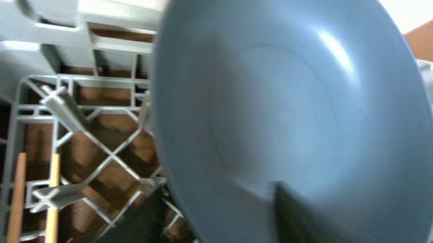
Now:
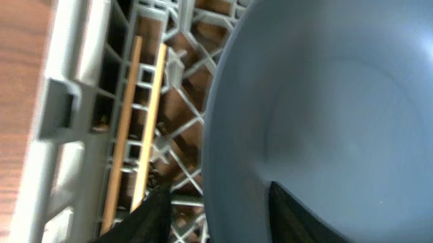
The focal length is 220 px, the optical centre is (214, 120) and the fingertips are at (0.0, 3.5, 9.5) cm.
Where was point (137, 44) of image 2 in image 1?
[21, 160]
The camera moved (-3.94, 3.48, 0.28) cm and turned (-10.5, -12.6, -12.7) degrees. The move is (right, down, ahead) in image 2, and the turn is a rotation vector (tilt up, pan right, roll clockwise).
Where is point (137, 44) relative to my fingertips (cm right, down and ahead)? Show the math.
In image 1: (21, 160)
Lens distortion: small
Without the rotation = (21, 160) rotated by (10.5, 12.6, 12.7) degrees = (94, 84)
Shift in x = 94 - 137 = -43 px
Pixels from centre = 94 - 214 = -120 px
Depth = (focal length × move right - pixels from centre × move ahead) / shift = (220 × (-3.94) - (-120) × 0.28) / (-43) = (-866.8 - (-33.6)) / (-43) = -833.2 / (-43) = 19.4 cm
Right of the camera = (x - centre x) × depth / focal length = (137 - 214) × 19.4 / 220 = -6.8 cm
Down from the camera = (y - centre y) × depth / focal length = (44 - 120) × 19.4 / 220 = -6.7 cm
Offset = (right, down, depth) - fingertips = (-6.8, -6.7, 19.4) - (0.0, 3.5, 9.5) = (-6.8, -10.2, 9.9) cm
Is that point where the fingertips would close? no
